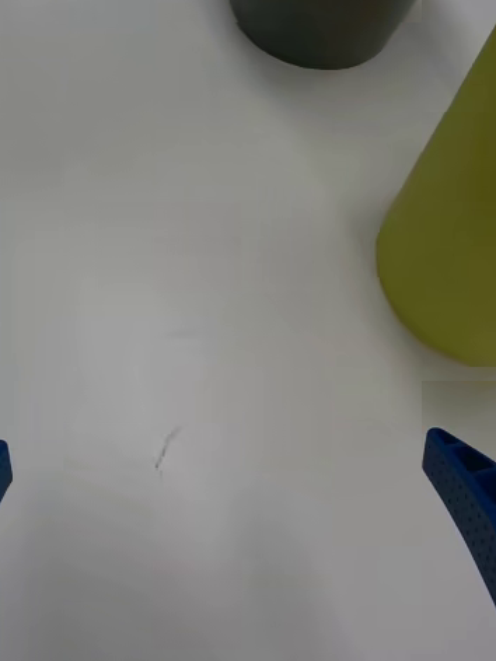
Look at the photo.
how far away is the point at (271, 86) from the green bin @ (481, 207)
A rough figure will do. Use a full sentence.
Measured point to point, the green bin @ (481, 207) and the point at (271, 86) are 25 centimeters apart.
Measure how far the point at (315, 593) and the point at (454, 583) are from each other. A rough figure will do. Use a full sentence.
Taking depth into account, the point at (315, 593) and the point at (454, 583) are 9 centimeters apart.
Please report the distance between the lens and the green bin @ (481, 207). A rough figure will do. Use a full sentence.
Relative to the camera, the green bin @ (481, 207) sits at a depth of 27 centimeters.
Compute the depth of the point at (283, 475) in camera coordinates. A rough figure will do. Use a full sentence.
The estimated depth of the point at (283, 475) from the camera is 36 centimeters.
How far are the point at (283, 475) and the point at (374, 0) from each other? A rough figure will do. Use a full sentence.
Taking depth into account, the point at (283, 475) and the point at (374, 0) are 35 centimeters apart.
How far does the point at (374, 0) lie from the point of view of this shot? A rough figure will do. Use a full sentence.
The estimated depth of the point at (374, 0) from the camera is 40 centimeters.
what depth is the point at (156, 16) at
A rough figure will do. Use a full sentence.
The range from the camera to the point at (156, 16) is 45 centimeters.
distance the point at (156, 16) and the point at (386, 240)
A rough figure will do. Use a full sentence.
The estimated distance from the point at (386, 240) to the point at (156, 16) is 28 centimeters.
